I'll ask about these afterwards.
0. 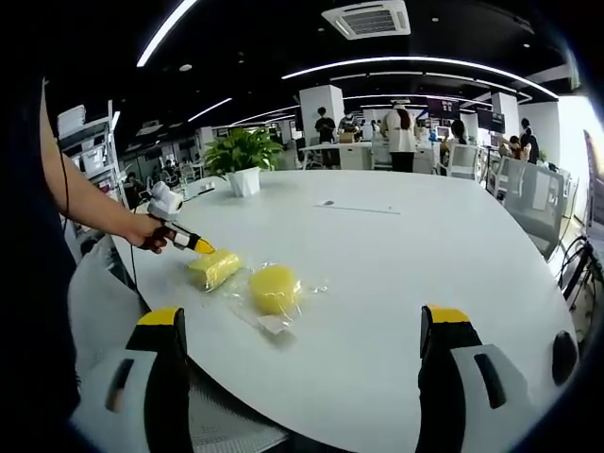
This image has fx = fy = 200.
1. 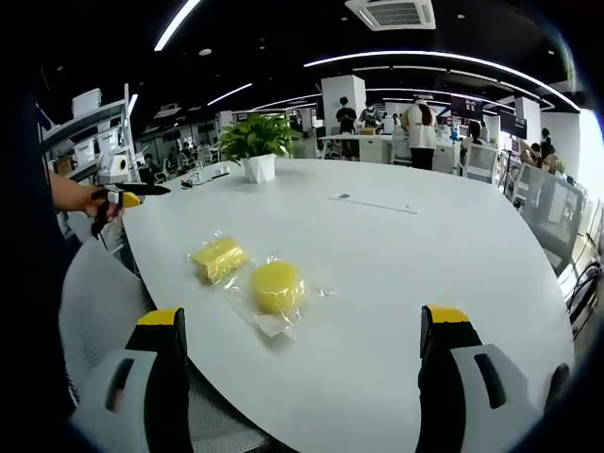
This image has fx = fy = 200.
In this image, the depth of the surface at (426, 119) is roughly 192 centimetres.
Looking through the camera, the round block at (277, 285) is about 27 centimetres away.
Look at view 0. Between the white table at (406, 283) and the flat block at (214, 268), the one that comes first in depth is the white table.
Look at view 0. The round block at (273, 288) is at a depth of 28 centimetres.
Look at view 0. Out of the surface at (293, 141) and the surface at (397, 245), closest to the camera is the surface at (397, 245).
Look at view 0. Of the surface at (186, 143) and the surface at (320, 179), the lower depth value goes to the surface at (320, 179).
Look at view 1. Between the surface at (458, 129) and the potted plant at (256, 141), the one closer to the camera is the potted plant at (256, 141).
